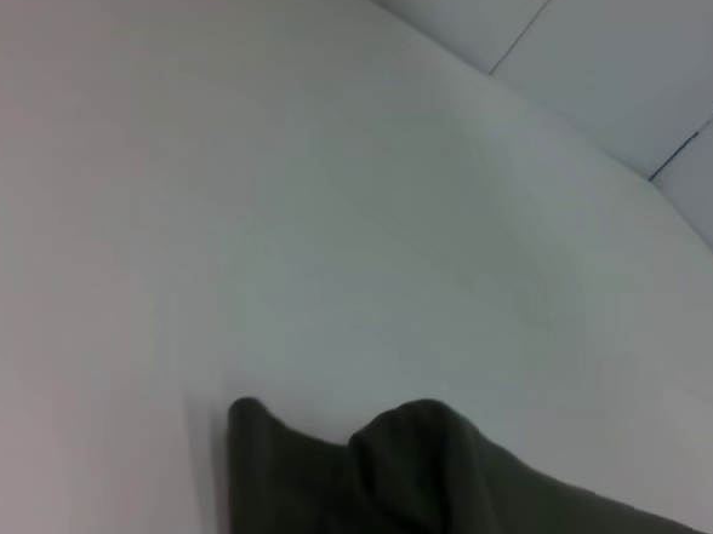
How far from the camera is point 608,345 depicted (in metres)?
0.543

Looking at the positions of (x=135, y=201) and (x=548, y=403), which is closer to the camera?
(x=135, y=201)

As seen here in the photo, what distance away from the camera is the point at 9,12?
1.230 ft

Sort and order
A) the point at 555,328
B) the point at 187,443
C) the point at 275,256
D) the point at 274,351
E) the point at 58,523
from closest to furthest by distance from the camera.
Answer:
1. the point at 58,523
2. the point at 187,443
3. the point at 274,351
4. the point at 275,256
5. the point at 555,328

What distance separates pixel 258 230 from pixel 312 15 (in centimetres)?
41.9

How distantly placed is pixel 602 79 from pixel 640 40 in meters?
0.067

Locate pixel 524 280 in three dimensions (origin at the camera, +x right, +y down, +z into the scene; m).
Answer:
(0.123, 0.010, 0.541)

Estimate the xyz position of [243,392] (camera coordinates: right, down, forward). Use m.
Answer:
(-0.042, 0.047, 0.272)

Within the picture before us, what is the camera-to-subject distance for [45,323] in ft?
0.789

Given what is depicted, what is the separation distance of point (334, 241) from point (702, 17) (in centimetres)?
82.4

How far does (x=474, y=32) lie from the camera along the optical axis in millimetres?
944

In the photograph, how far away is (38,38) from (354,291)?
0.665ft

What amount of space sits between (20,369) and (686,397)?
491 millimetres

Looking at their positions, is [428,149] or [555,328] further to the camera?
[428,149]

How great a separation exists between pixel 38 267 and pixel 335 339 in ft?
0.431

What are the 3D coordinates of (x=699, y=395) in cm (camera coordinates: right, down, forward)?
(26.8, 10.1, 58.4)

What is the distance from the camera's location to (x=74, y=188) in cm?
30.3

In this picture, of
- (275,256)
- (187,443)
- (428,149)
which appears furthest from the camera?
(428,149)

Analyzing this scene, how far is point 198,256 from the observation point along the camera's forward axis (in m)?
0.319

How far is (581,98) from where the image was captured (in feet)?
3.444

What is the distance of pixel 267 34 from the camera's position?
0.595m

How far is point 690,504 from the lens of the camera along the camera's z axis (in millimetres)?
427

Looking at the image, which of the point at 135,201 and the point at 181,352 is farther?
the point at 135,201
